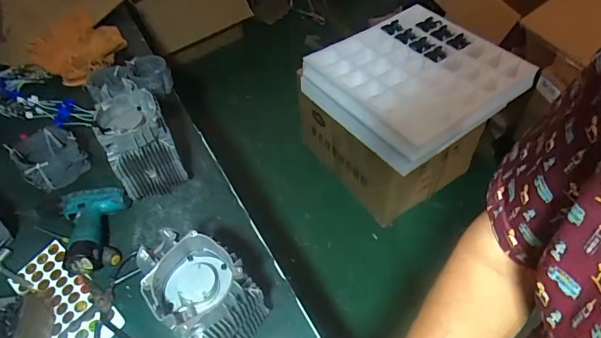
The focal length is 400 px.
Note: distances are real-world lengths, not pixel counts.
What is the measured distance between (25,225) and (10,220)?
2.8cm

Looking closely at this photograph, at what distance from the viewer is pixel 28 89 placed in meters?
1.062

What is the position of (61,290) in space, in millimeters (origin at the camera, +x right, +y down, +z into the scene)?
(-444, 225, 748)

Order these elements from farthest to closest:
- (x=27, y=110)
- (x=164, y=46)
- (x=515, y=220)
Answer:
(x=164, y=46) → (x=27, y=110) → (x=515, y=220)

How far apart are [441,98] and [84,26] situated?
1.074 meters

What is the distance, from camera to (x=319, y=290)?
4.824 feet

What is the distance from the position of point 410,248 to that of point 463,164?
17.62 inches

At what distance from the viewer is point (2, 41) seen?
120.2cm

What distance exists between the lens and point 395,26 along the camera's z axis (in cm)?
143.7

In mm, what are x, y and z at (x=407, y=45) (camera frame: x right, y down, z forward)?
(365, -423, 1372)

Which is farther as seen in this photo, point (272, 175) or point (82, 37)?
point (272, 175)

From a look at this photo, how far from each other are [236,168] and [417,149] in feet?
2.937

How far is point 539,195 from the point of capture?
298 millimetres

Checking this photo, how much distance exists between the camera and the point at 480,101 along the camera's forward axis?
1.159 m

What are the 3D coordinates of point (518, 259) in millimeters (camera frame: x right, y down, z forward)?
(183, 76, 339)

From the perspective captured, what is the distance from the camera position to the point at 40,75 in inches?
43.16

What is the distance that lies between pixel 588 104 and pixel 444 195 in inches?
60.42

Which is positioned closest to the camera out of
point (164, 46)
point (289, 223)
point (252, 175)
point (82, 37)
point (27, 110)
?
point (27, 110)

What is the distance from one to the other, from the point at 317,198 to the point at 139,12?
119.1 cm

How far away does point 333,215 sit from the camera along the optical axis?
1.662 m

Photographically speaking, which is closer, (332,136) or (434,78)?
(434,78)

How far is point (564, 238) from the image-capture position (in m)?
0.241

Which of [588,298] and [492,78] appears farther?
[492,78]
